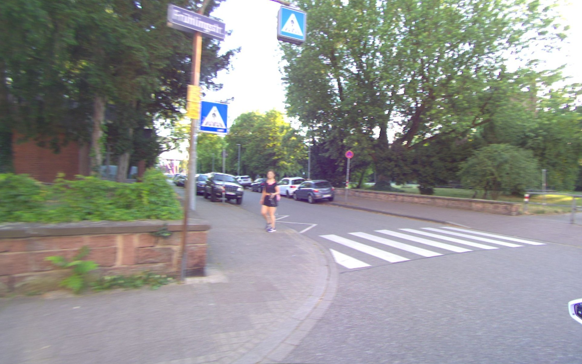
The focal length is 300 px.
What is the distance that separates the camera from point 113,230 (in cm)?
366

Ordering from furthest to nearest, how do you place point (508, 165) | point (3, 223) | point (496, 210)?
point (508, 165) → point (496, 210) → point (3, 223)

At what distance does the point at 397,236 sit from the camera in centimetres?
822

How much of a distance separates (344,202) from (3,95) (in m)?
15.4

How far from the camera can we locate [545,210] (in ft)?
44.8

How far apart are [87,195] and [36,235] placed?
36.2 inches

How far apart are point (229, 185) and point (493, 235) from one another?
12730 mm

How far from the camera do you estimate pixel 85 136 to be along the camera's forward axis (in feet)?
34.4

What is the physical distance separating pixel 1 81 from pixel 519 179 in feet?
70.1

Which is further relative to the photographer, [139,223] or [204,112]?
[204,112]

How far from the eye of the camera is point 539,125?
68.0ft

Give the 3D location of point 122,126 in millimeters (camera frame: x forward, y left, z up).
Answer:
(12230, 6874, 2146)

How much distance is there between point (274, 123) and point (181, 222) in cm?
4147

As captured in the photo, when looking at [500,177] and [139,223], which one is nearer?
[139,223]

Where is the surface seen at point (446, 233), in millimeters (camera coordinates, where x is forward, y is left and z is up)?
(9054, -4737, -1488)

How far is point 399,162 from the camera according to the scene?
1882 cm

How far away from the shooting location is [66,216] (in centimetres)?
384

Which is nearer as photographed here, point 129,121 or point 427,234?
point 427,234

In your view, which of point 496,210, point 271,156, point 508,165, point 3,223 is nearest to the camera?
point 3,223

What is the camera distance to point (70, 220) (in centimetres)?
381

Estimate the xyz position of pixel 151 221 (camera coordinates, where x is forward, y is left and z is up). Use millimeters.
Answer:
(4127, 1913, -520)

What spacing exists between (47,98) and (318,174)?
23.7 meters

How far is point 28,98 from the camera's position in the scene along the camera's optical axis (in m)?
9.18
